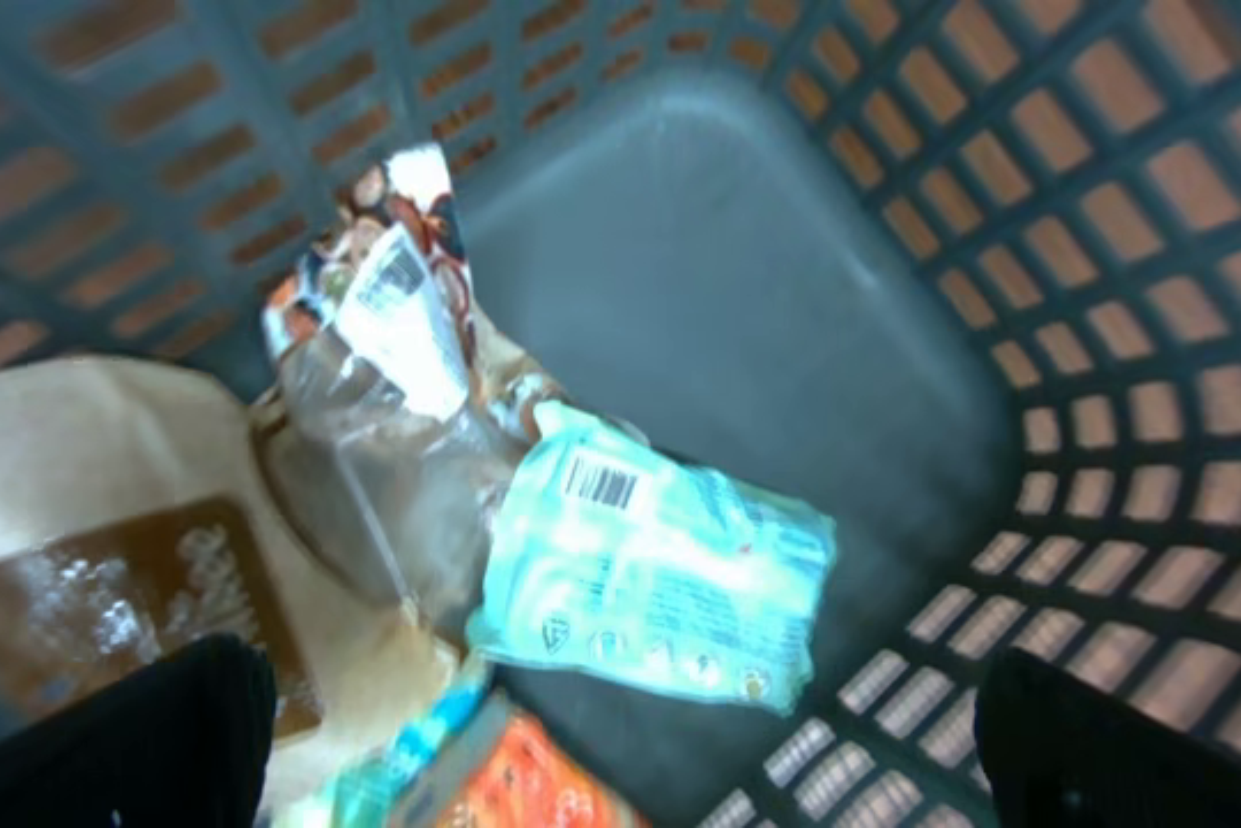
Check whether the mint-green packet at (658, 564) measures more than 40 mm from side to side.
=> Yes.
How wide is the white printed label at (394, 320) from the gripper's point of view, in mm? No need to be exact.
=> 29 mm
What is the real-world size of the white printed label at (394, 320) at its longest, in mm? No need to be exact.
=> Around 51 mm long.
